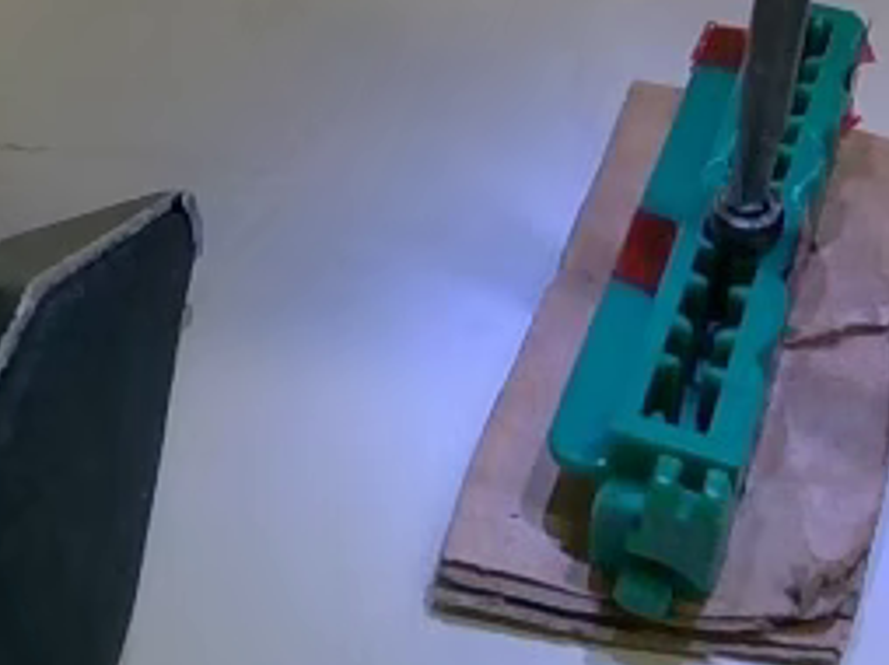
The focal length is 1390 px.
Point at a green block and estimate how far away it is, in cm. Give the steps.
Position in the image: (656, 418)
Endpoints: (612, 276), (780, 323)
Span in the image = sqrt((780 - 612)^2 + (323 - 276)^2) = 174 px
True span ≈ 1.2 cm
Depth = focal length * true span / span in the image = 1390 * 1.2 / 174 = 9.6 cm
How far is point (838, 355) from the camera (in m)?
0.102
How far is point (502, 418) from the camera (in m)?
0.099
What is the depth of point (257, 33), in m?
0.130
